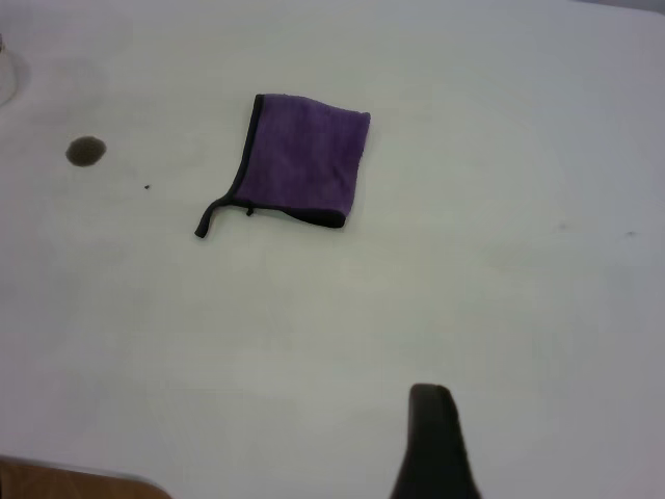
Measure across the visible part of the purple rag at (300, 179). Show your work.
Actual size ≈ 10.6 cm
Opposite edges: (240, 164), (354, 193)
Size in the image = √((354 - 240)² + (193 - 164)²) = 118 px
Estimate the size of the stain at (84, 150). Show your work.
Actual size ≈ 3.4 cm
Opposite edges: (72, 163), (98, 138)
Size in the image = √((98 - 72)² + (163 - 138)²) = 36 px
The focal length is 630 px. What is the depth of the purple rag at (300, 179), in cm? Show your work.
Depth = focal length · actual size / size in the image = 630 · 10.6 / 118 = 56.6 cm
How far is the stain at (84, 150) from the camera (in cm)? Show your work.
Depth = focal length · actual size / size in the image = 630 · 3.4 / 36 = 59.5 cm
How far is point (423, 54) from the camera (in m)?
0.668
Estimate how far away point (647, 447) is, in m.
0.462
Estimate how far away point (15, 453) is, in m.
0.448
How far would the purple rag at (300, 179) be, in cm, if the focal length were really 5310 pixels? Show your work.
Depth = focal length · actual size / size in the image = 5310 · 10.6 / 118 = 477.0 cm
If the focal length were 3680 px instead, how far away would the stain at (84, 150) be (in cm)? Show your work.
Depth = focal length · actual size / size in the image = 3680 · 3.4 / 36 = 347.6 cm
